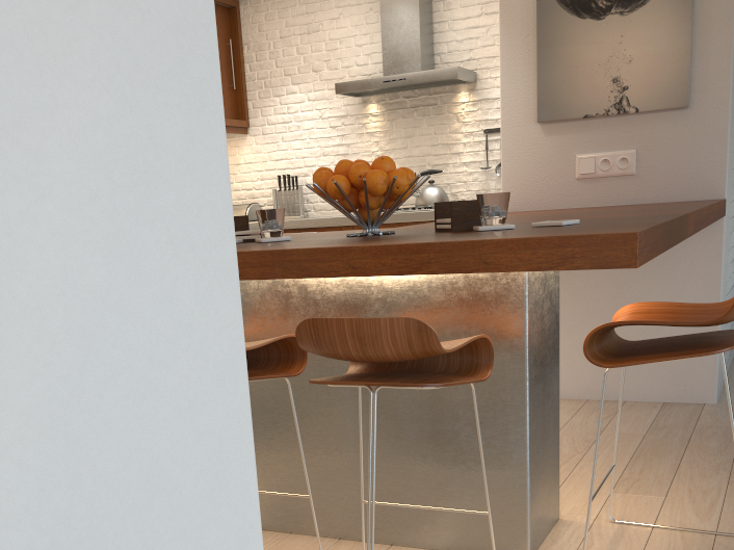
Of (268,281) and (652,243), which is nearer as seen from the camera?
(652,243)

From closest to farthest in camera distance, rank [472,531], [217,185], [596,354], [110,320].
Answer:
[110,320], [217,185], [596,354], [472,531]

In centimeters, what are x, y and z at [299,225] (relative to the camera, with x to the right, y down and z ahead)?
(-54, -39, 745)

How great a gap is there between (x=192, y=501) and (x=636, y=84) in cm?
389

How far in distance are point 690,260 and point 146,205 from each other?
3.89m

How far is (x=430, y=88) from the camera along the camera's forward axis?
24.8 feet

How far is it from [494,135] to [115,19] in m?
6.83

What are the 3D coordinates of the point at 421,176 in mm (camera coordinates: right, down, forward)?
(407, -725, 7182)

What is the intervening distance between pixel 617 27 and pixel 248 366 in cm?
259

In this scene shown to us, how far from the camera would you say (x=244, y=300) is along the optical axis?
280 centimetres

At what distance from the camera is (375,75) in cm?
775

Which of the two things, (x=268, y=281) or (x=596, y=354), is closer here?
(x=596, y=354)

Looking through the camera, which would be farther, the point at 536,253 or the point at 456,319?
the point at 456,319

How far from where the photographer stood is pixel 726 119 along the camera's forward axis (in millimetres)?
4174

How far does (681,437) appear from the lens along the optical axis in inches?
147

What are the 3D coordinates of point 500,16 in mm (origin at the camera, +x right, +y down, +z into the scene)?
(608, -1164, 4533)

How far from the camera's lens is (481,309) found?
2493mm

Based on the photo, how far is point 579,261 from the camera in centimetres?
198

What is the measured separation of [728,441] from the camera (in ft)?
11.9

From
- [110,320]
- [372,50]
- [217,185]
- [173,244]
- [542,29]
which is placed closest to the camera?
[110,320]

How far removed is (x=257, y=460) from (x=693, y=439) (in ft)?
6.14

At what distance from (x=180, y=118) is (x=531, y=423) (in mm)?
1894

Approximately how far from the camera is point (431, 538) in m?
2.61
